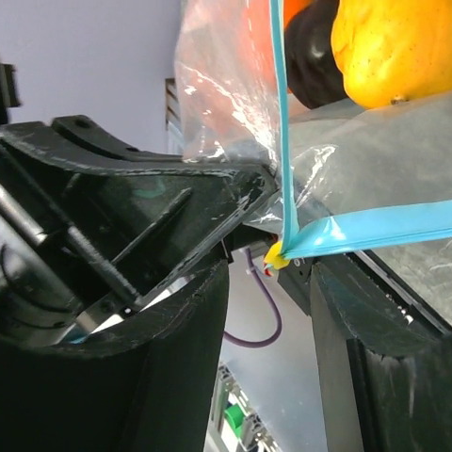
Projected onto the approach axis, the distance from the fingertips to the yellow fruit @ x=411, y=42 comes to 0.05m.
The left-right offset of the yellow fruit @ x=411, y=42 with respect to the end effector is 0.05m right.
